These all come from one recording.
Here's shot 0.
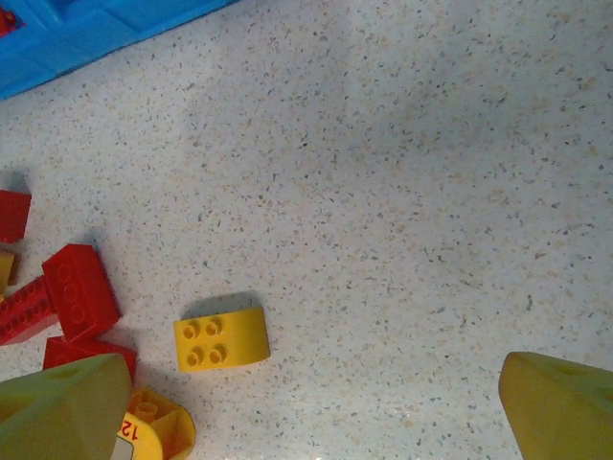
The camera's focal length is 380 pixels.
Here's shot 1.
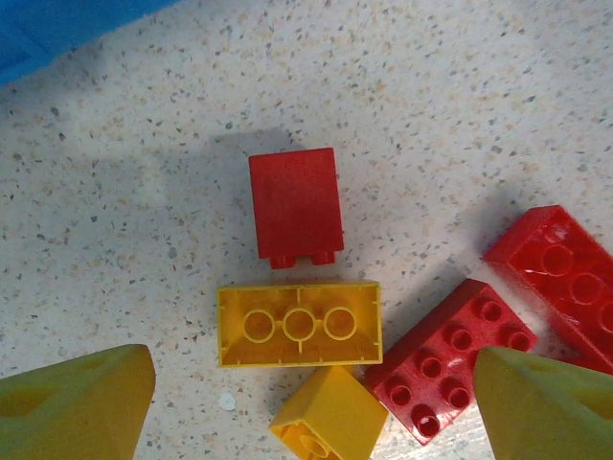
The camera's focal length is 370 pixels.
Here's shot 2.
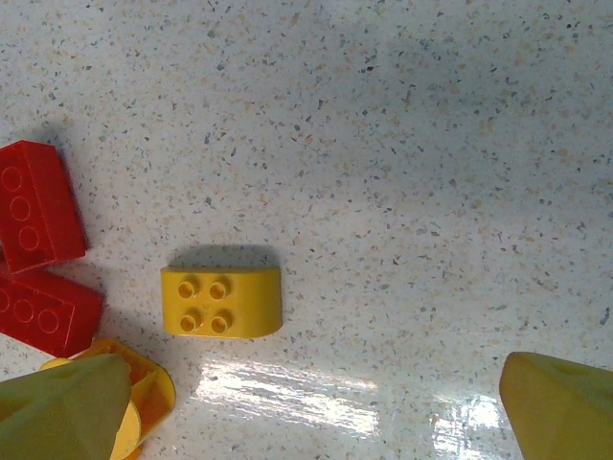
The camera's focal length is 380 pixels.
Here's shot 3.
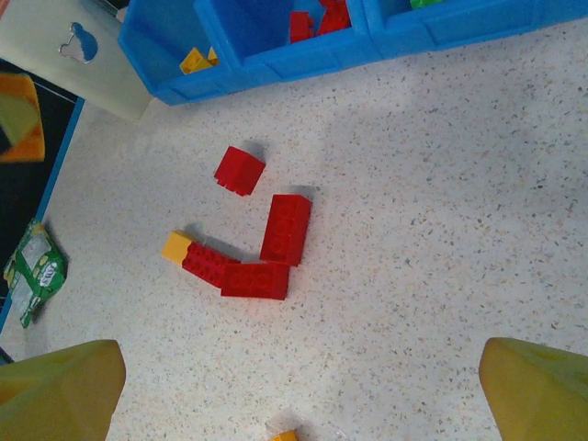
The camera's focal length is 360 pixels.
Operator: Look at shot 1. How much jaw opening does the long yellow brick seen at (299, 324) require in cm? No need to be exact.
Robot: about 3 cm
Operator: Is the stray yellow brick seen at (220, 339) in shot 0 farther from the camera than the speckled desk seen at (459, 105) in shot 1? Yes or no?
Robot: yes
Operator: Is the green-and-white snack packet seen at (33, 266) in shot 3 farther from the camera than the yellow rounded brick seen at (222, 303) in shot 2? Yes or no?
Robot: yes
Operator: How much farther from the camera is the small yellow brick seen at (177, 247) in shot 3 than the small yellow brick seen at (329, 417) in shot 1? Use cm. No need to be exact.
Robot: 26 cm
